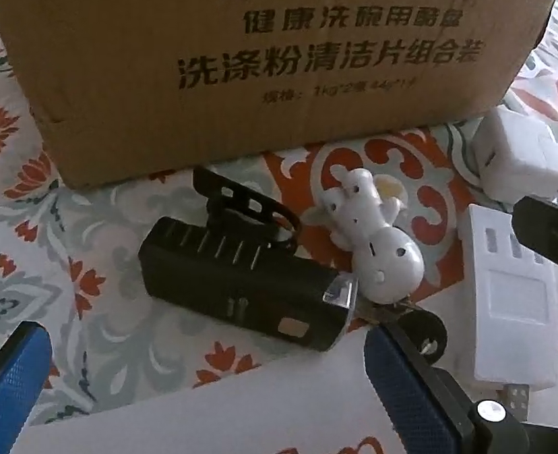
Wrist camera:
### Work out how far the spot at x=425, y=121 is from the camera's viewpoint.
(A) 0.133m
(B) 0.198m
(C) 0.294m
B

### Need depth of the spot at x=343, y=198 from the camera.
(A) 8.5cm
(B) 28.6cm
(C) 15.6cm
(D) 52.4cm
C

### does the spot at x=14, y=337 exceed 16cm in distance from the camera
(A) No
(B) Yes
A

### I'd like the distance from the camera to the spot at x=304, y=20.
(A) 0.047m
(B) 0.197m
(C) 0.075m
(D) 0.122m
D

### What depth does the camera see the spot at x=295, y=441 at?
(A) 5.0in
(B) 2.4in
A

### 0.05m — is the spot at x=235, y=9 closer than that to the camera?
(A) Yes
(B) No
B

